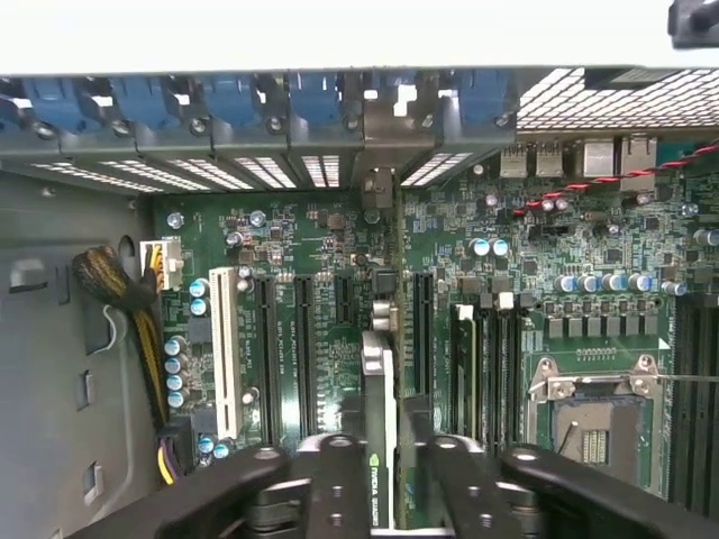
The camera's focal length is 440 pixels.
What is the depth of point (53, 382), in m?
0.155
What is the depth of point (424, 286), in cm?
23.0
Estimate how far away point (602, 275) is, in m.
0.236
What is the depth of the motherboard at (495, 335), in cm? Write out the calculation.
Physical size ≈ 28.6 cm
Endpoints: (168, 375), (700, 311)
Size in the image = √((700 - 168)² + (375 - 311)²) = 536 px
Distance from the camera = focal length × physical size / size in the image = 440 × 28.6 / 536 = 23.5 cm
